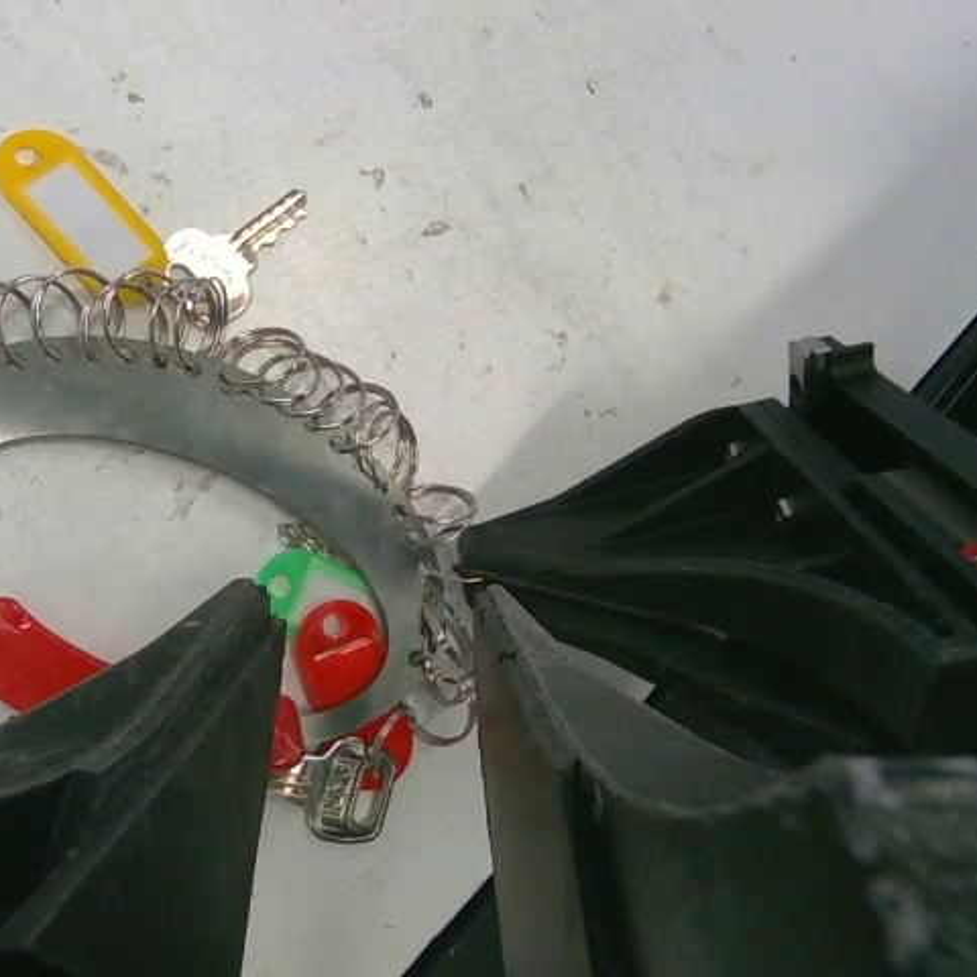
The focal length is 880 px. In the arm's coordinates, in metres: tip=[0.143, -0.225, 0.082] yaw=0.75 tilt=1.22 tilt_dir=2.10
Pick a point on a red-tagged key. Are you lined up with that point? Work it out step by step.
Red-tagged key: at (342, 642)
Going straight down, the gripper lands at: (225, 640)
Gap right in the picture ≈ 0.027 m
Gap up in the picture ≈ 0.001 m
Picture right, in the arm's axes = (cos(yaw), sin(yaw)) = (cos(0.75), sin(0.75)) = (0.732, 0.682)
Picture up, in the arm's axes = (-sin(yaw), cos(yaw)) = (-0.682, 0.732)
Move = gap right × picture right + gap up × picture up = 0.027 × (0.732, 0.682) + 0.001 × (-0.682, 0.732) = (0.019, 0.019) m
Goal = tip + move = (0.143, -0.225) + (0.019, 0.019) = (0.162, -0.206) m
Distance to move = √(0.019² + 0.019²) = 0.027 m
Lined up (within 0.02 m)? 0.027 ≥ 0.02, so no
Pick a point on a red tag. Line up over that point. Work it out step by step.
Red tag: at (7, 650)
Going straight down, the gripper lands at: (225, 640)
Gap right in the picture ≈ -0.049 m
Gap up in the picture ≈ -0.005 m
Picture right, in the arm's axes = (cos(yaw), sin(yaw)) = (cos(0.75), sin(0.75)) = (0.732, 0.682)
Picture up, in the arm's axes = (-sin(yaw), cos(yaw)) = (-0.682, 0.732)
Move = gap right × picture right + gap up × picture up = -0.049 × (0.732, 0.682) + (-0.005) × (-0.682, 0.732) = (-0.032, -0.037) m
Goal = tip + move = (0.143, -0.225) + (-0.032, -0.037) = (0.111, -0.262) m
Distance to move = √((-0.032)² + (-0.037)²) = 0.049 m
Lined up already (within 0.02 m)? 0.049 ≥ 0.02, so no
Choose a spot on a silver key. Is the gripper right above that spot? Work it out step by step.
Silver key: at (216, 255)
Going straight down, the gripper lands at: (225, 640)
Gap right in the picture ≈ -0.011 m
Gap up in the picture ≈ 0.099 m
Picture right, in the arm's axes = (cos(yaw), sin(yaw)) = (cos(0.75), sin(0.75)) = (0.732, 0.682)
Picture up, in the arm's axes = (-sin(yaw), cos(yaw)) = (-0.682, 0.732)
Move = gap right × picture right + gap up × picture up = -0.011 × (0.732, 0.682) + 0.099 × (-0.682, 0.732) = (-0.076, 0.065) m
Goal = tip + move = (0.143, -0.225) + (-0.076, 0.065) = (0.067, -0.160) m
Distance to move = √((-0.076)² + 0.065²) = 0.100 m
Lined up (within 0.02 m)? 0.100 ≥ 0.02, so no
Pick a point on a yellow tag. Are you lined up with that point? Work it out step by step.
Yellow tag: at (53, 184)
Going straight down, the gripper lands at: (225, 640)
Gap right in the picture ≈ -0.052 m
Gap up in the picture ≈ 0.106 m
Picture right, in the arm's axes = (cos(yaw), sin(yaw)) = (cos(0.75), sin(0.75)) = (0.732, 0.682)
Picture up, in the arm's axes = (-sin(yaw), cos(yaw)) = (-0.682, 0.732)
Move = gap right × picture right + gap up × picture up = -0.052 × (0.732, 0.682) + 0.106 × (-0.682, 0.732) = (-0.110, 0.042) m
Goal = tip + move = (0.143, -0.225) + (-0.110, 0.042) = (0.033, -0.183) m
Distance to move = √((-0.110)² + 0.042²) = 0.118 m
Lined up (within 0.02 m)? 0.118 ≥ 0.02, so no
